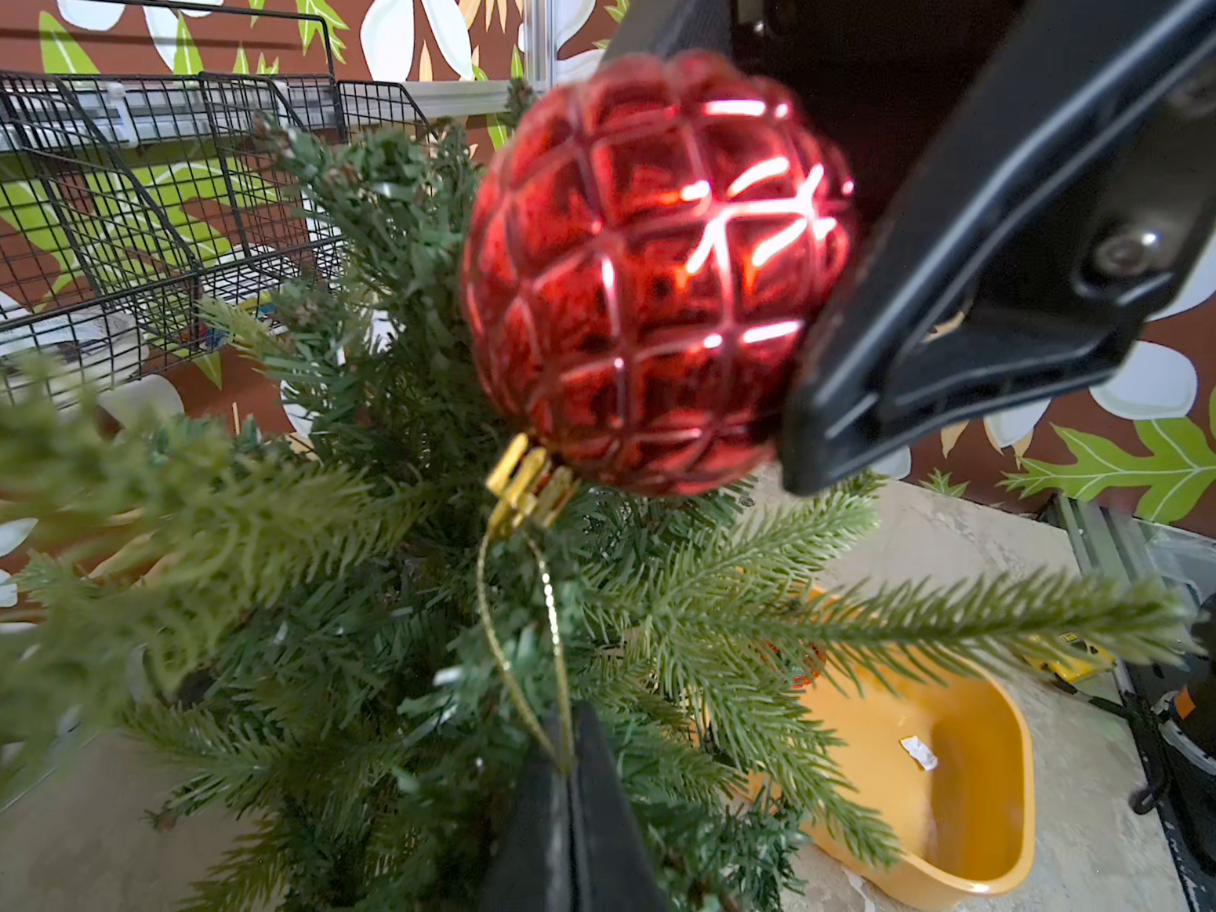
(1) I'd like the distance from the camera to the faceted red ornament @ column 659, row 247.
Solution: The depth is 5.3 centimetres.
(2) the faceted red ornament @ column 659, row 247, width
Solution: Approximately 4.1 centimetres.
